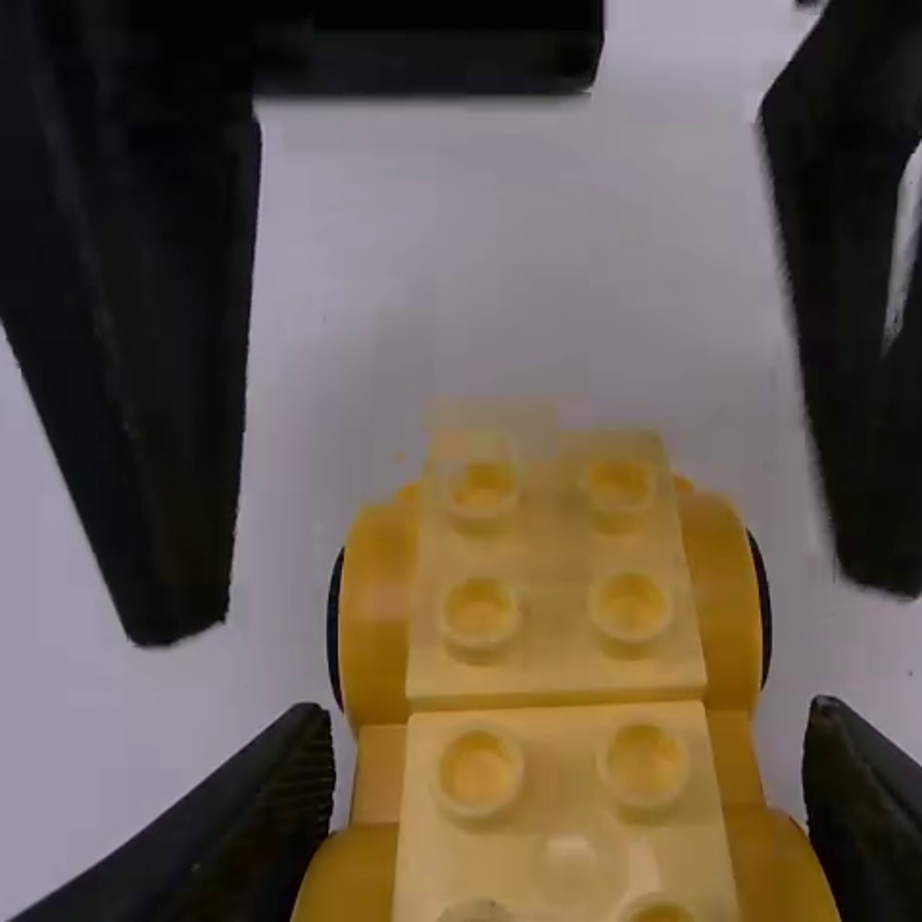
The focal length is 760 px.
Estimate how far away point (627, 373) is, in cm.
16.7
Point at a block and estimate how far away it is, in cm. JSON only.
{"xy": [561, 815], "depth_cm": 6.9}
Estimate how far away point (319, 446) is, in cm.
15.3
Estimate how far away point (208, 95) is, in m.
0.090
